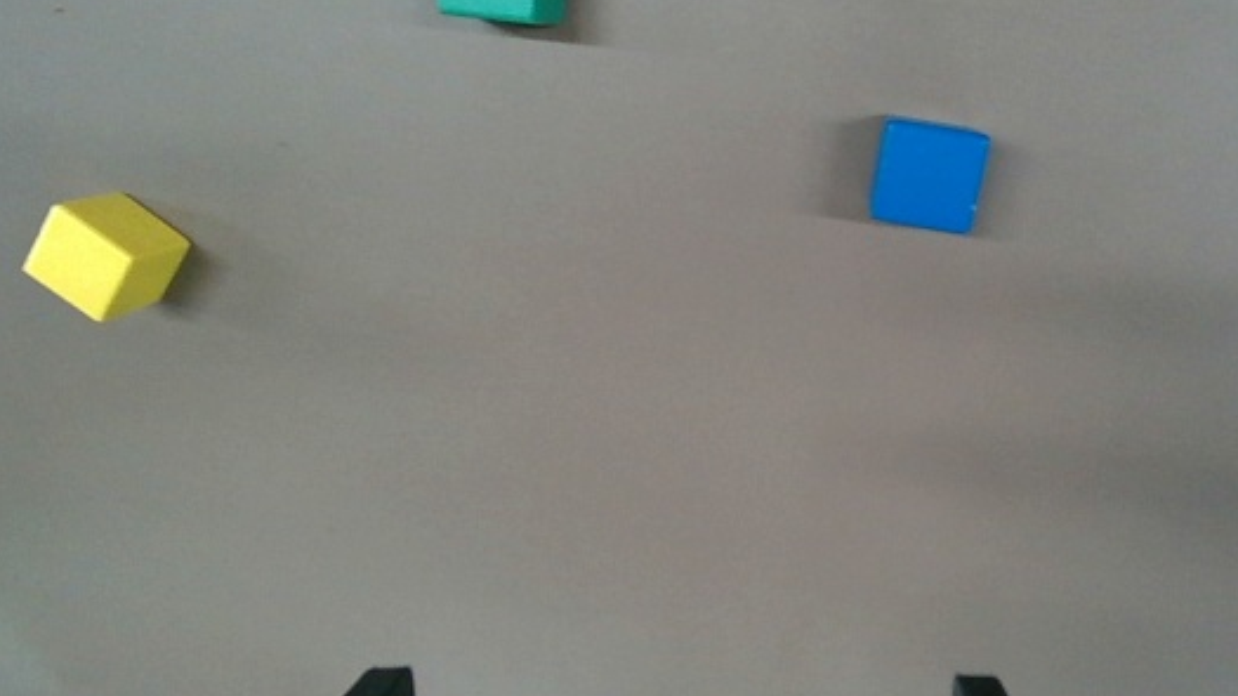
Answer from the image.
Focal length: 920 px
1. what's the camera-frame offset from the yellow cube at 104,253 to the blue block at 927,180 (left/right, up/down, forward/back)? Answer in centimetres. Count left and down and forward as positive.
[-44.7, -3.0, -4.9]
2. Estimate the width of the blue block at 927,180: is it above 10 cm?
no
